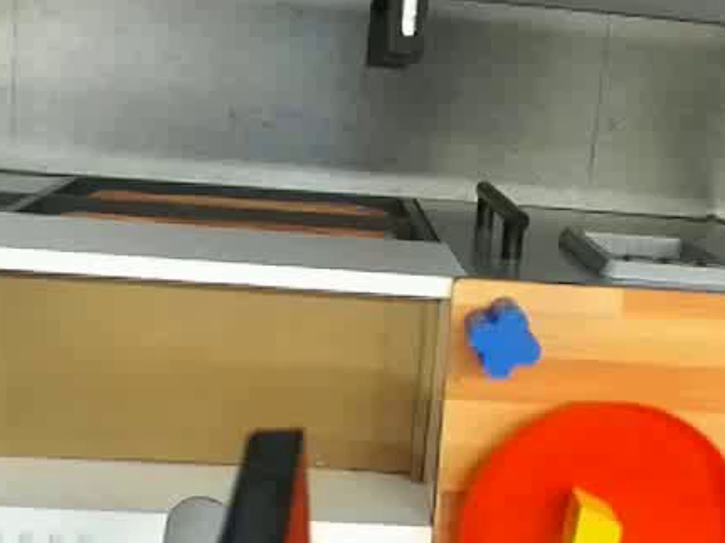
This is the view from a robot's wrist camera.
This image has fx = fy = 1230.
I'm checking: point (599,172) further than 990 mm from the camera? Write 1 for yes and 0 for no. 1
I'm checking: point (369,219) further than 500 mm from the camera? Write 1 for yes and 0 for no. 1
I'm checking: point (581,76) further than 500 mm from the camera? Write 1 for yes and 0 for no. 1
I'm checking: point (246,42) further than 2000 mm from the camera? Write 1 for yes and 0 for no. 0
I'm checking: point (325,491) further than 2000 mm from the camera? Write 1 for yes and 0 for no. 0
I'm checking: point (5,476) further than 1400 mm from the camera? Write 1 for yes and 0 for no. 0
